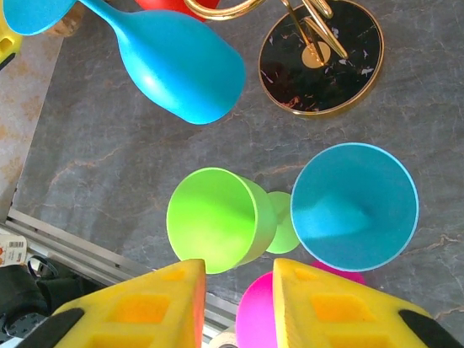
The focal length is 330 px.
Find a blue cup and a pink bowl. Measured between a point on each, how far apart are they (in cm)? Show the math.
Blue cup: at (354, 204), depth ~ 31.4 cm
Pink bowl: at (255, 318), depth ~ 22.7 cm
Gap in the image plane ~ 11.9 cm
Depth gap = 31.4 - 22.7 = 8.7 cm
Distance = sqrt(gap in the image plane**2 + depth gap**2) = sqrt(11.9**2 + 8.7**2) = 14.7 cm
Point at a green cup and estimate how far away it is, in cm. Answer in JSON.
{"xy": [225, 221], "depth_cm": 33.7}
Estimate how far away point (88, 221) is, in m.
0.546
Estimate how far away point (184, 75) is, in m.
0.251
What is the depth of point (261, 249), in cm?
27.2
